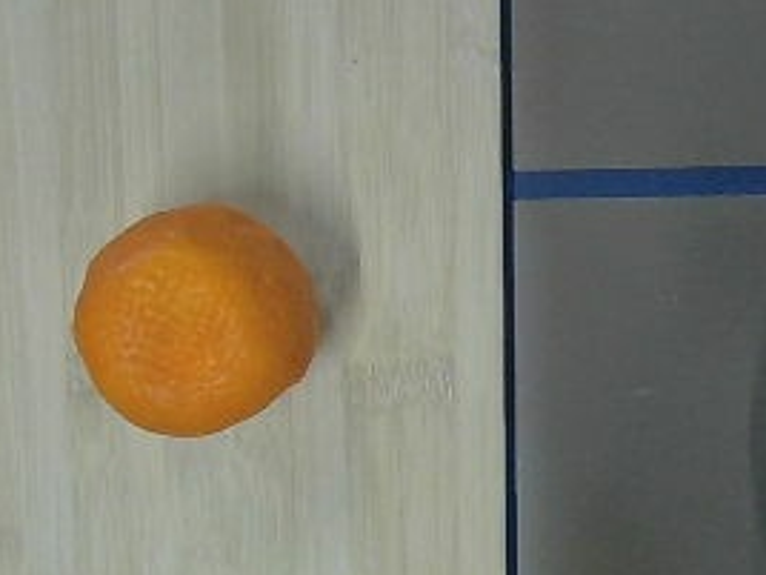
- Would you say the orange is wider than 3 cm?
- Yes.
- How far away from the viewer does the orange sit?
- About 39.1 cm.
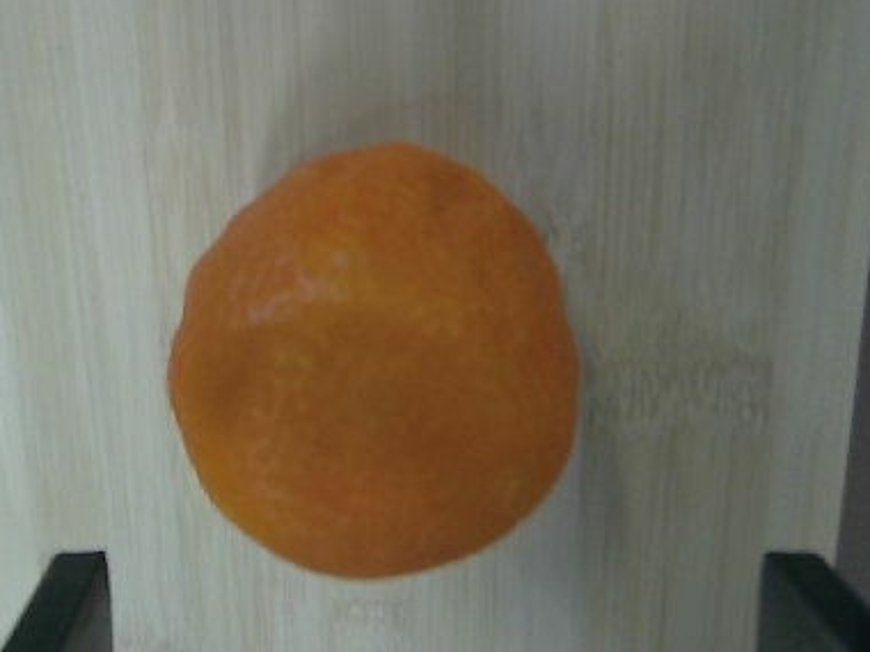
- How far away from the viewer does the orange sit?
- About 16.3 cm.
